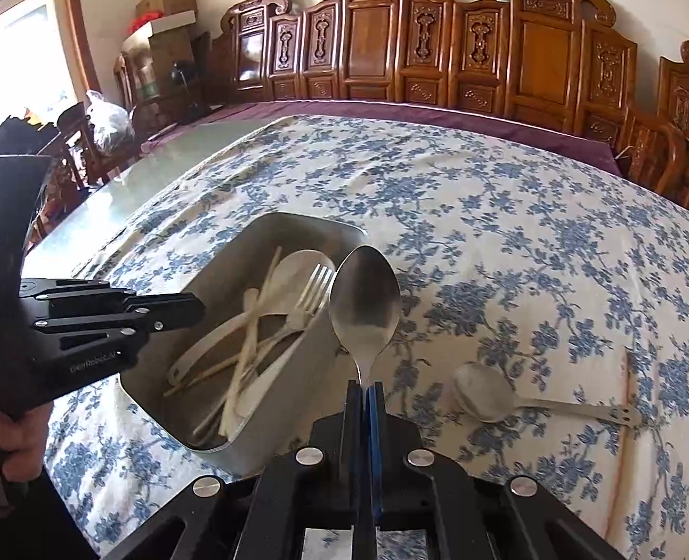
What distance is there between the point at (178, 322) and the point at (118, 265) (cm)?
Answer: 31
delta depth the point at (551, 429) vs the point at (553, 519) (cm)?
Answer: 13
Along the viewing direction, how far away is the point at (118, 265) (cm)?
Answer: 39
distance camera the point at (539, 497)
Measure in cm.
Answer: 5
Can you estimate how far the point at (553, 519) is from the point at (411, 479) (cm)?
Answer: 4
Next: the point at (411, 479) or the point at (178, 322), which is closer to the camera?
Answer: point at (411, 479)
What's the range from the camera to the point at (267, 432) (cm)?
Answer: 18
